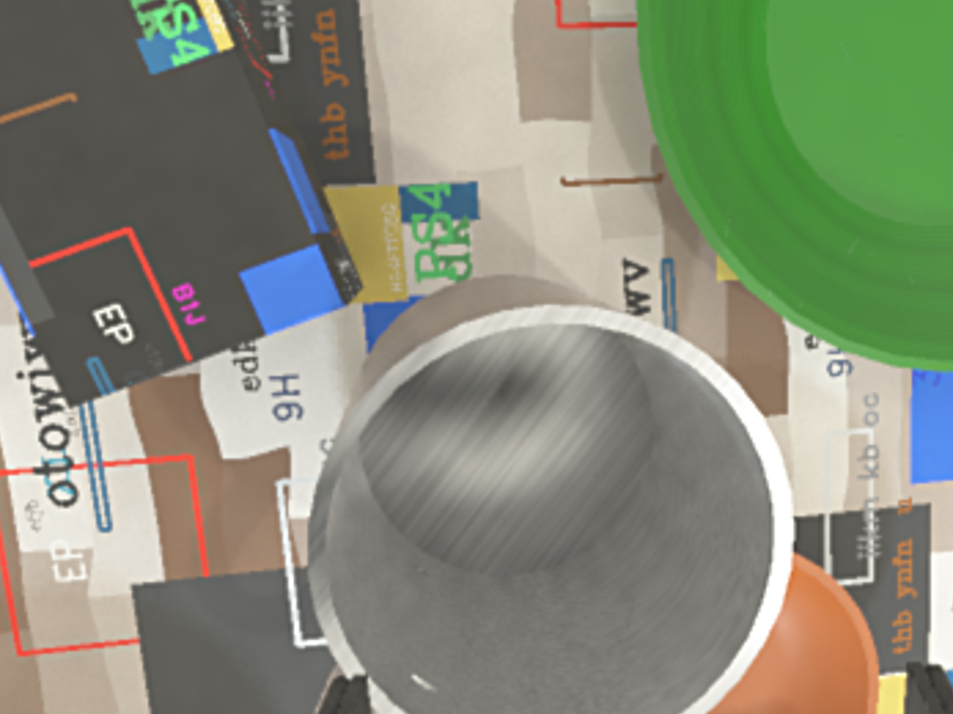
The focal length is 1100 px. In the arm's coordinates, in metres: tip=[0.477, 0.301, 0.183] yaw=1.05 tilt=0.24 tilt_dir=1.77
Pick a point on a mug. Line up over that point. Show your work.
Mug: at (545, 531)
Spot straight below the gripper: (529, 469)
Error right in the image: about 0.003 m
Error up in the image: about -0.018 m
Image right, in the arm's axes = (cos(yaw), sin(yaw)) = (cos(1.05), sin(1.05)) = (0.498, 0.867)
Image up, in the arm's axes = (-sin(yaw), cos(yaw)) = (-0.867, 0.498)
Move = error right * image right + error up * image up = 0.003 * (0.498, 0.867) + (-0.018) * (-0.867, 0.498) = (0.017, -0.006) m
Target = tip + move = (0.477, 0.301) + (0.017, -0.006) = (0.494, 0.295) m
Distance to move = sqrt(0.017^2 + (-0.006)^2) = 0.018 m
Already lined up (within 0.02 m)? 0.018 < 0.02, so yes
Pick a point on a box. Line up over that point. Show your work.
Box: at (116, 152)
Spot straight below the gripper: (529, 469)
Error right in the image: about -0.080 m
Error up in the image: about 0.080 m
Image right, in the arm's axes = (cos(yaw), sin(yaw)) = (cos(1.05), sin(1.05)) = (0.498, 0.867)
Image up, in the arm's axes = (-sin(yaw), cos(yaw)) = (-0.867, 0.498)
Move = error right * image right + error up * image up = -0.080 * (0.498, 0.867) + 0.080 * (-0.867, 0.498) = (-0.109, -0.030) m
Target = tip + move = (0.477, 0.301) + (-0.109, -0.030) = (0.368, 0.271) m
Distance to move = sqrt((-0.109)^2 + (-0.030)^2) = 0.113 m
Already lined up (within 0.02 m)? 0.113 >= 0.02, so no
